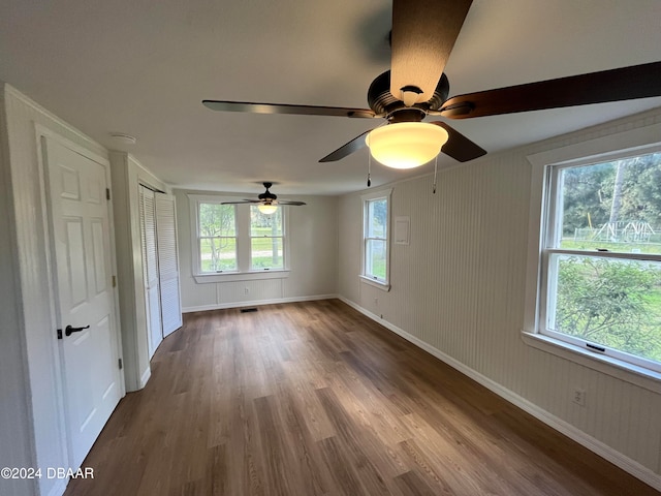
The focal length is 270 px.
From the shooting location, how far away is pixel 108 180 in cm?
237

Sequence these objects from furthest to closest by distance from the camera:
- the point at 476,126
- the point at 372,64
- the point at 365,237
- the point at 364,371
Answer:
the point at 365,237 > the point at 364,371 > the point at 476,126 > the point at 372,64

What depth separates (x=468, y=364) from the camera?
292 cm

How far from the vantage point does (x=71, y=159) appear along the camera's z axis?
1.83 metres

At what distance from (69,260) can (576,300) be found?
3.60 metres

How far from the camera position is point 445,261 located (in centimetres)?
318

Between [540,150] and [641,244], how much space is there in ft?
3.04

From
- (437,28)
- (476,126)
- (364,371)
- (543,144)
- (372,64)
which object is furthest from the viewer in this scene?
(364,371)

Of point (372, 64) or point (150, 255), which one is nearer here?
point (372, 64)

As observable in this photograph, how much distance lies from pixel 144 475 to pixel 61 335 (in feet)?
3.39

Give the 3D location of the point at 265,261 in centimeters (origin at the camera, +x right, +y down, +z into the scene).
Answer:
(-133, 29, 565)

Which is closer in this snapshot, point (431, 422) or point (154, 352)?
point (431, 422)

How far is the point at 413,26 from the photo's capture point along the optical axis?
63 cm

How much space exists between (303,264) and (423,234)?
118 inches

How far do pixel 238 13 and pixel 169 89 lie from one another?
651mm

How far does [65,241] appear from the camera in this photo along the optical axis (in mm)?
1742

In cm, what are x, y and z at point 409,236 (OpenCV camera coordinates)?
(109, -16, 379)

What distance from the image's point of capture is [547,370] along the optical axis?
219 cm

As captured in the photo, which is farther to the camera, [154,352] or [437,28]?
[154,352]

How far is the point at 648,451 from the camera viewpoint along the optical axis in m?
1.68

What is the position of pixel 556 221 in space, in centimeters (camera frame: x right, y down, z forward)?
(179, -21, 217)

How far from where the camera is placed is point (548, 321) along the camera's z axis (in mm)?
2248

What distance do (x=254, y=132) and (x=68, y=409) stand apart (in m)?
2.14
